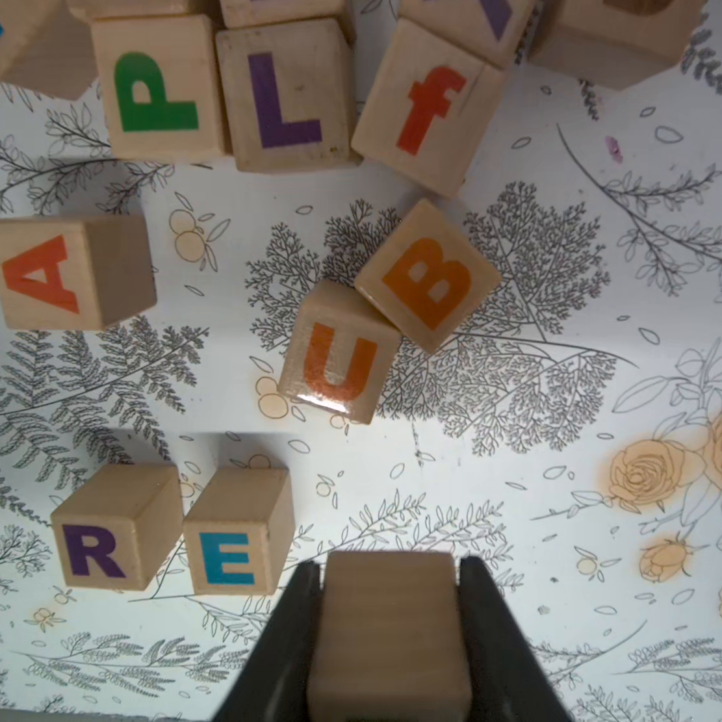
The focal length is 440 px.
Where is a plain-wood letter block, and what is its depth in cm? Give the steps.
Pixel: (71, 268)
Opposite edges: (67, 218), (71, 330)
Span in the image = √((71 − 67)² + (330 − 218)²) = 112 px
Physical span ≈ 2.9 cm
Distance from the camera = focal length × physical span / span in the image = 440 × 2.9 / 112 = 11.4 cm
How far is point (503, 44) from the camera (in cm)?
10.2
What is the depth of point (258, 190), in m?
0.142
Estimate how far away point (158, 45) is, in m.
0.105
